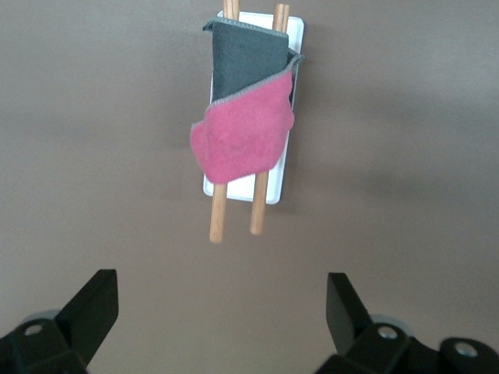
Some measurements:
Input: pointing at the cloth seen at (238,142): required horizontal and vertical move
Give it in cm. Round it. Spell it out.
Output: Zero centimetres right, six centimetres up
Input: how much further does the gripper need to advance to be level with the cloth seen at (238,142)
Give it in cm. Round it. Spell it out.
Output: Nineteen centimetres
Input: Range to the white tray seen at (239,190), in cm? Round it. Spell it out.
Output: Forty-six centimetres
